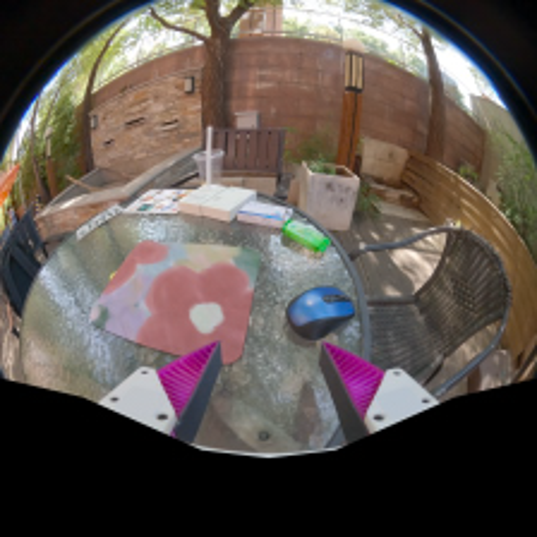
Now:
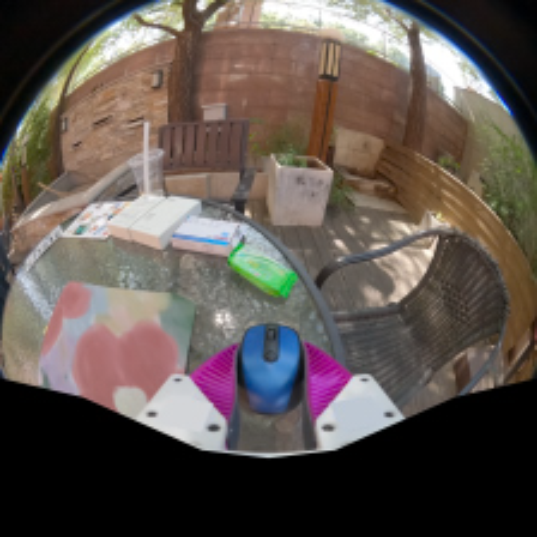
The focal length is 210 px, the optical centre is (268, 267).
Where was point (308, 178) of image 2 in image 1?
[336, 185]
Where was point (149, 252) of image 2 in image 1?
[217, 224]
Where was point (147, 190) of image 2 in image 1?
[208, 181]
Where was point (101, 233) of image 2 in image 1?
[170, 209]
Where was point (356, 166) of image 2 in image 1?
[382, 176]
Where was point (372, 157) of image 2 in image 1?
[397, 166]
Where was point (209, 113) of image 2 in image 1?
[242, 120]
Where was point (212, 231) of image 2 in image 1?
[268, 211]
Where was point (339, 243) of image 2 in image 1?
hidden
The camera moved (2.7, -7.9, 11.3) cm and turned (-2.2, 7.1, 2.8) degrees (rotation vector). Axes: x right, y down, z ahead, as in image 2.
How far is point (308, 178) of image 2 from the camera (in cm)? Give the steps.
In image 1: (336, 185)
Lens distortion: too large to triangulate
Depth ≈ 140.8 cm
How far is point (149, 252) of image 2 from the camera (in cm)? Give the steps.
In image 1: (217, 224)
Lens distortion: too large to triangulate
Depth ≈ 29.1 cm
